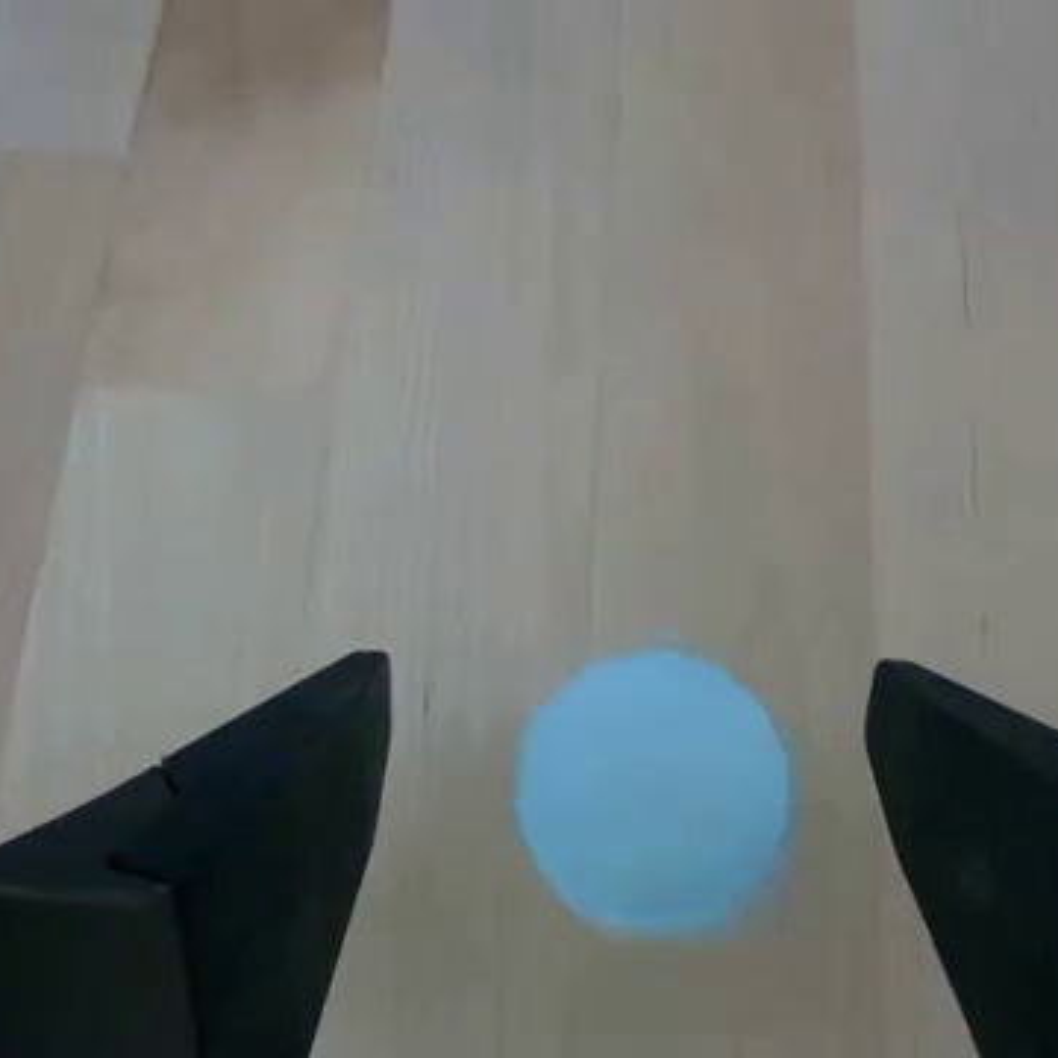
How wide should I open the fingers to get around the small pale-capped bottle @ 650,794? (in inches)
1.0

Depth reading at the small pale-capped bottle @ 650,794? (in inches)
3.5

